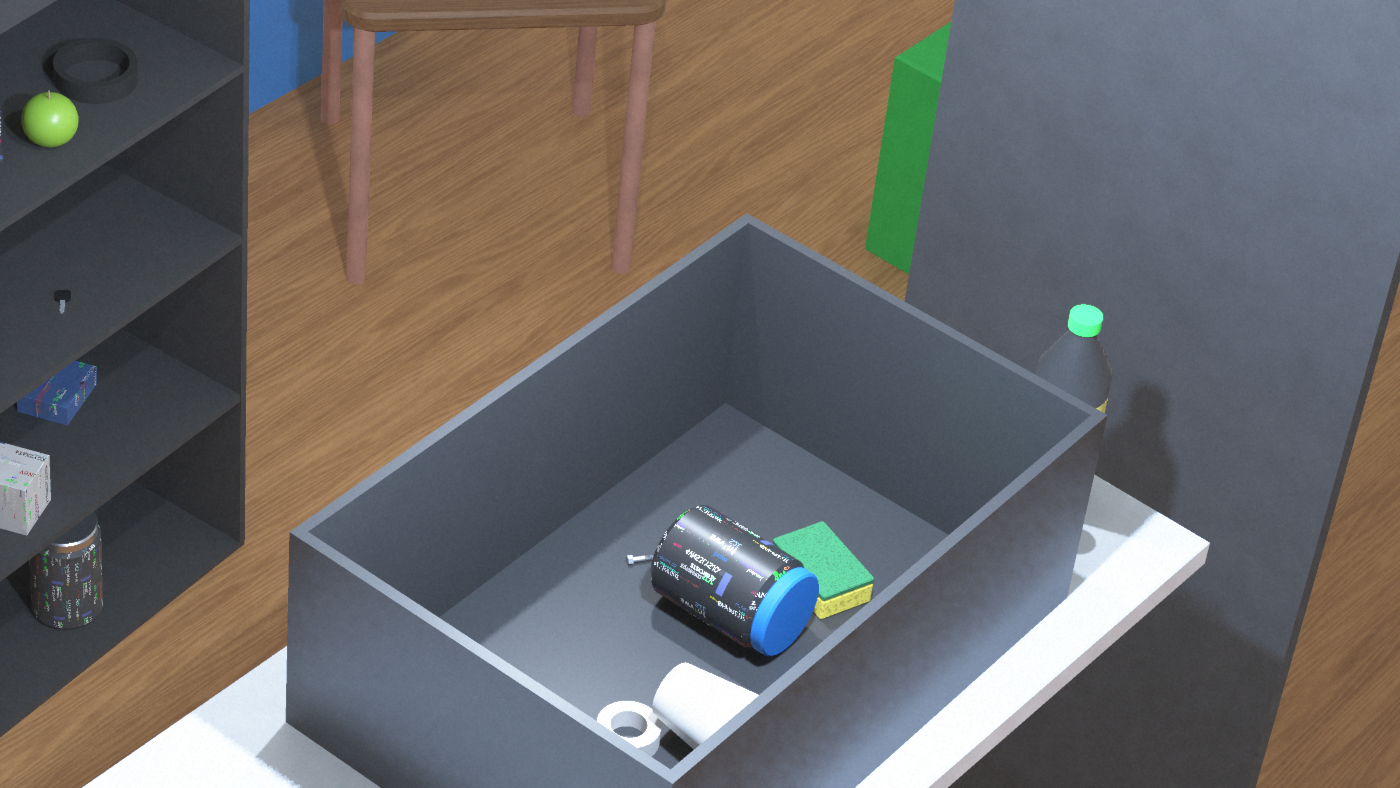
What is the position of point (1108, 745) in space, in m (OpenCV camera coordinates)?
(0.447, 0.385, 3.799)

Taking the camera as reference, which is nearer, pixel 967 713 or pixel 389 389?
pixel 967 713

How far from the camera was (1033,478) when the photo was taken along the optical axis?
2.935 meters

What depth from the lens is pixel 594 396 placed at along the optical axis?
308.7cm

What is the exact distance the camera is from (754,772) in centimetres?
274.8

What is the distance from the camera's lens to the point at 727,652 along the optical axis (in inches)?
120.09

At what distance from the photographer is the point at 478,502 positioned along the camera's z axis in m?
3.008

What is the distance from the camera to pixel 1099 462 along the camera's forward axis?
360.4cm

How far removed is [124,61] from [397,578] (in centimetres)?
118.1

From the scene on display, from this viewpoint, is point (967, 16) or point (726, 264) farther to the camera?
point (967, 16)

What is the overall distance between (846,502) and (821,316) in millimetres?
180

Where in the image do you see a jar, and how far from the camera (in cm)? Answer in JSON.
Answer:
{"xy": [734, 580], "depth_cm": 300.6}

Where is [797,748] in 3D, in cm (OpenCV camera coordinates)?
(7.9, 28.6, 279.7)

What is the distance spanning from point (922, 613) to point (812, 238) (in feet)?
7.297

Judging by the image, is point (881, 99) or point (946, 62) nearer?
point (946, 62)

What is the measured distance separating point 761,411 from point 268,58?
204.4cm

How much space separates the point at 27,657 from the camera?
13.975 feet

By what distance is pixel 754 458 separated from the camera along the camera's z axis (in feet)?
10.663
